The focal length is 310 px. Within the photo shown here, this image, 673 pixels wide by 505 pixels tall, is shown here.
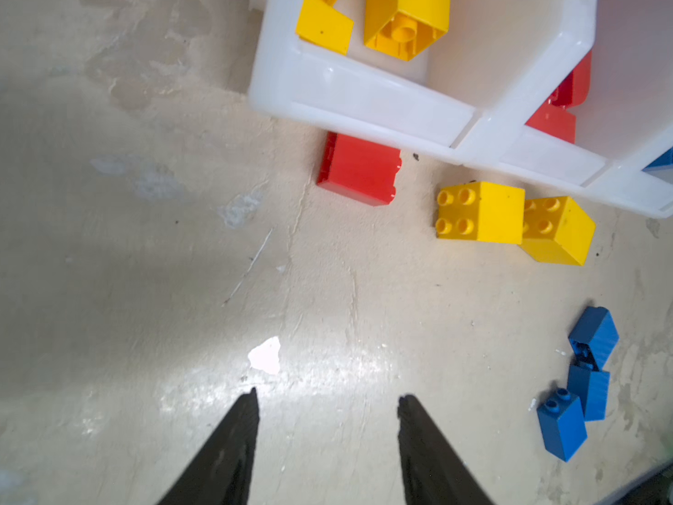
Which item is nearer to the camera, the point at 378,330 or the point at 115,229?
the point at 115,229

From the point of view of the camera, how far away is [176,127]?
0.132m

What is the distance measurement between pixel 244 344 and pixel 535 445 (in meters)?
0.246

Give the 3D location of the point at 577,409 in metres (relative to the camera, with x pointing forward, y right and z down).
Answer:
(0.246, 0.188, 0.114)

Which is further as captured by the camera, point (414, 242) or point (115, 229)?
point (414, 242)

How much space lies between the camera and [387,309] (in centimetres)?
18.3

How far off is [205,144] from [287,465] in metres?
0.154

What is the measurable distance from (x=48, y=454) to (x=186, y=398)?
1.97 inches

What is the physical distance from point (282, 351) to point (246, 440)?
72 mm

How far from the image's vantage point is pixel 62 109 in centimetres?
11.5

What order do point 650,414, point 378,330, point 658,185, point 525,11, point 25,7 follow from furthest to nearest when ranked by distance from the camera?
point 650,414, point 658,185, point 378,330, point 525,11, point 25,7

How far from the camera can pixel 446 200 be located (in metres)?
0.183

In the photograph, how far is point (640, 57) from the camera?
187mm

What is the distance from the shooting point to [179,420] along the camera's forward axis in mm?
140

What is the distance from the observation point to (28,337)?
4.56 inches

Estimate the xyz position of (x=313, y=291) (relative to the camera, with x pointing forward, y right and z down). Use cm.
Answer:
(16.3, -1.3, 1.9)

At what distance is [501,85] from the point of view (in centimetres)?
13.8

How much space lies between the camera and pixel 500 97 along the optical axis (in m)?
0.139

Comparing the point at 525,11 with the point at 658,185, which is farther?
the point at 658,185

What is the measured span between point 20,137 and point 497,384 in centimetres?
29.1

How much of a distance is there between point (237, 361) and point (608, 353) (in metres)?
0.298

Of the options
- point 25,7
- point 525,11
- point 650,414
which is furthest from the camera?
point 650,414

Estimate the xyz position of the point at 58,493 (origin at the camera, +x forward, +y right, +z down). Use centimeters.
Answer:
(12.3, -10.9, 8.9)
